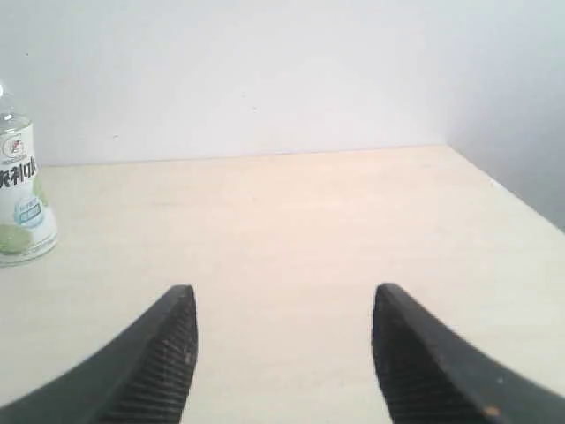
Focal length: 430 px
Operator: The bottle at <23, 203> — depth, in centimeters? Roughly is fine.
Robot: 43 cm
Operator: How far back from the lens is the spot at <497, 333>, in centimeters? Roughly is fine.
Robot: 38 cm
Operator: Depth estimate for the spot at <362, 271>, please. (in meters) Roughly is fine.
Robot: 0.45 m
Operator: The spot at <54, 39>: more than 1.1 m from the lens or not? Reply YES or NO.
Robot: NO
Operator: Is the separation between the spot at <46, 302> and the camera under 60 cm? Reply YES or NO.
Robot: YES
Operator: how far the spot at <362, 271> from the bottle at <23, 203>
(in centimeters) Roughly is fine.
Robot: 34 cm
